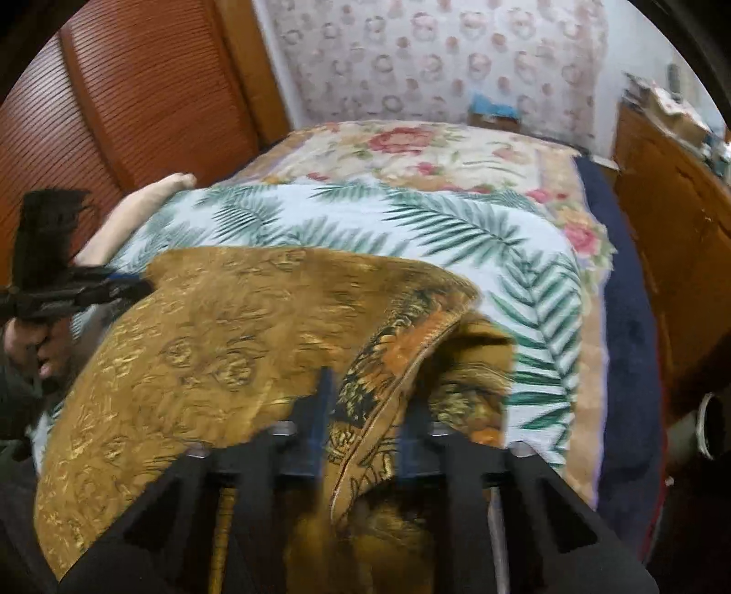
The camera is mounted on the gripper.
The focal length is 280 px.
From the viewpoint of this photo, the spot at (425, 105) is 153.8 cm away.
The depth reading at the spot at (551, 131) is 124.3 cm.
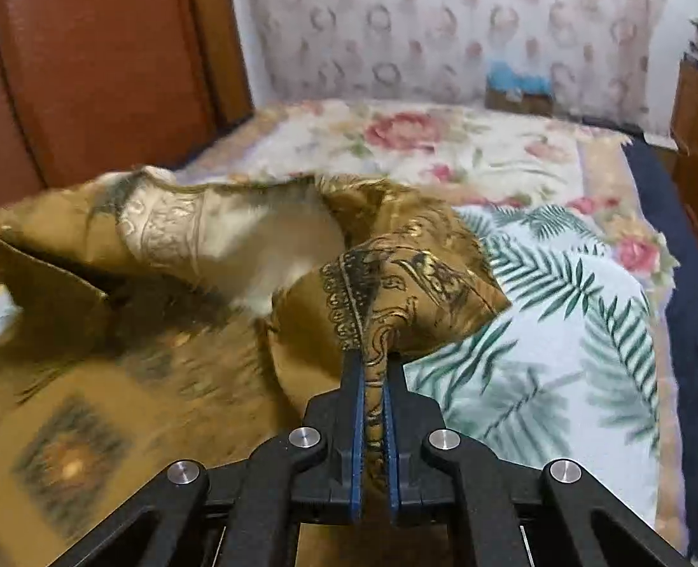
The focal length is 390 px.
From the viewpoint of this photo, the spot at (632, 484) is 15.0 cm away.
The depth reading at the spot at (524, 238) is 63.0 cm.
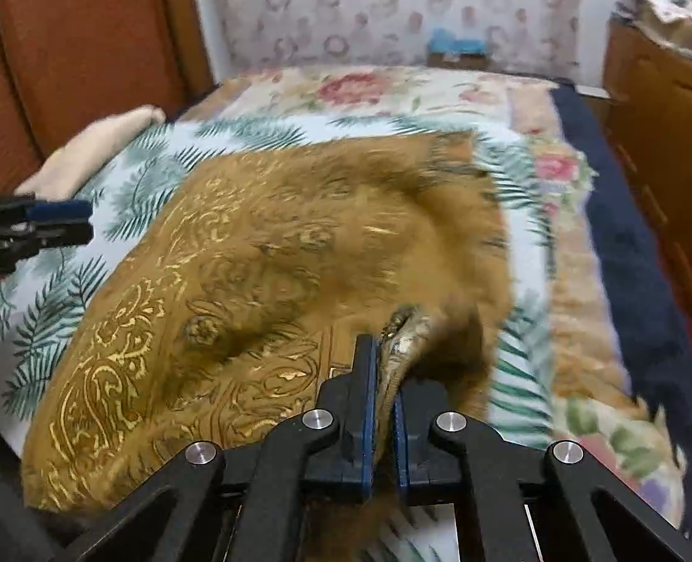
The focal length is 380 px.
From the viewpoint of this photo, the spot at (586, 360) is 43.6 cm away.
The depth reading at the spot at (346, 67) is 142.4 cm.
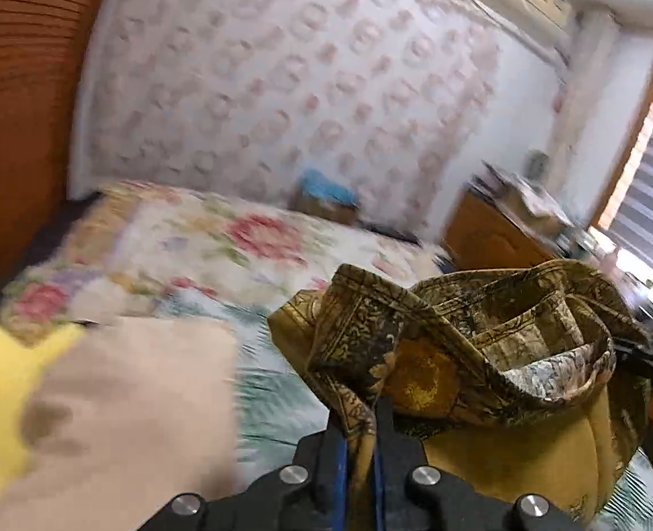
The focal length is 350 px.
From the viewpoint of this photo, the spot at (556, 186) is 183.4 cm away.
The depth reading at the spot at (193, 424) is 17.2 cm.
